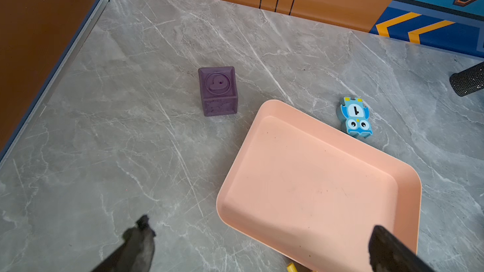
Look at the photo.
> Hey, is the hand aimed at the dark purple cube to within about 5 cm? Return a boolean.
False
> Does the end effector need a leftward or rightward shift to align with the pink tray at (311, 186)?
Right.
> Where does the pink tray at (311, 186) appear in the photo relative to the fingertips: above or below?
Above.
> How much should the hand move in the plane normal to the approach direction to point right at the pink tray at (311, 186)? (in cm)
Right by 7.4 cm; down by 16.4 cm.
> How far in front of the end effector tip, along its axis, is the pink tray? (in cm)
19.7 cm.
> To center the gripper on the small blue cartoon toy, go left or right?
Right.
